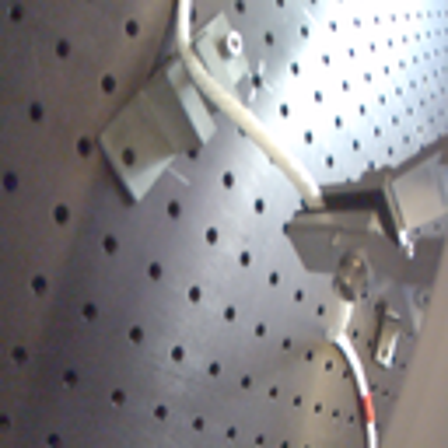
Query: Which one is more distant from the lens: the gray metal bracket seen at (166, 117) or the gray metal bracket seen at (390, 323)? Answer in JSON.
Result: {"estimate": "gray metal bracket seen at (390, 323)"}
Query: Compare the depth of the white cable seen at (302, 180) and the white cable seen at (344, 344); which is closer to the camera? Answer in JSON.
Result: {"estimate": "white cable seen at (302, 180)"}
